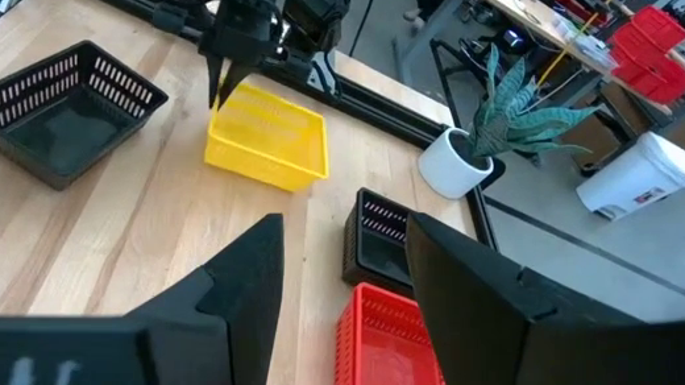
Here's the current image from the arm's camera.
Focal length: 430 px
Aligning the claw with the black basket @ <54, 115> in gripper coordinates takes 10.7 inches left and 2.3 inches down.
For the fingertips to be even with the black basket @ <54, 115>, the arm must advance 13.2 inches.
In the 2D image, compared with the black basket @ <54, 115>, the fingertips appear lower.
